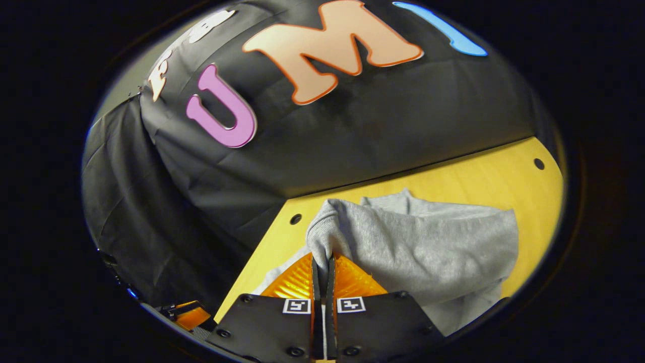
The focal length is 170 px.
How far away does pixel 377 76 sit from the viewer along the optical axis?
0.264 metres

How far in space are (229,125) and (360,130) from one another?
0.392m

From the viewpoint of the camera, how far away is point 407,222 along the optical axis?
222 millimetres

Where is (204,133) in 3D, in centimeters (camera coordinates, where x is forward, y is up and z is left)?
(43.5, 21.3, 42.2)

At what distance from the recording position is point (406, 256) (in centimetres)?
16.7

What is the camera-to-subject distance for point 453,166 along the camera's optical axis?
1.092 feet

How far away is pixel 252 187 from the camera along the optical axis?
0.576 meters

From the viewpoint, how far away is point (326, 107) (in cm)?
34.8

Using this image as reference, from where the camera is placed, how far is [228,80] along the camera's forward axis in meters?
0.310

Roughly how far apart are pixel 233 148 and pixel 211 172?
0.198m

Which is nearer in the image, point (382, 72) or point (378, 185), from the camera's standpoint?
point (382, 72)

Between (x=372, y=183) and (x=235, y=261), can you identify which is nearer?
(x=372, y=183)

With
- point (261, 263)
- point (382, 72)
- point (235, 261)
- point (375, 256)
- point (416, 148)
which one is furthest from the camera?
point (235, 261)

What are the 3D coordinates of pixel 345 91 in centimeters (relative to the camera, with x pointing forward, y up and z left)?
(30.8, 24.6, -5.2)

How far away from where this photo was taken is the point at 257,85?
32.9cm

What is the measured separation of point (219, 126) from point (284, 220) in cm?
44.0

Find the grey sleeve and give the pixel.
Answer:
(402, 242)

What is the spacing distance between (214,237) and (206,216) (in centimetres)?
14.5
